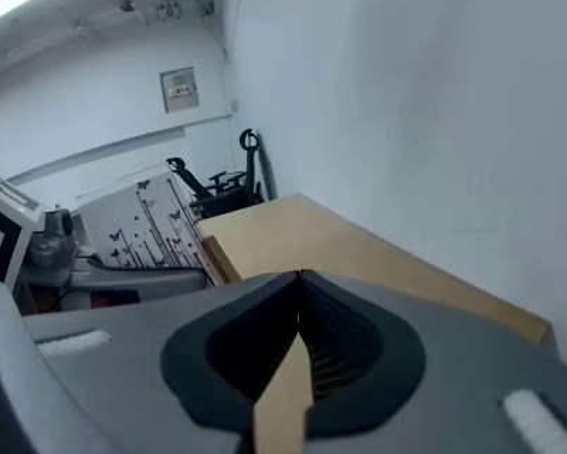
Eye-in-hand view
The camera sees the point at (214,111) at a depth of 2432 millimeters.
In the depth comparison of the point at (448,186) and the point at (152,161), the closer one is the point at (448,186).
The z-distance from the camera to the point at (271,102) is 1015 millimeters.
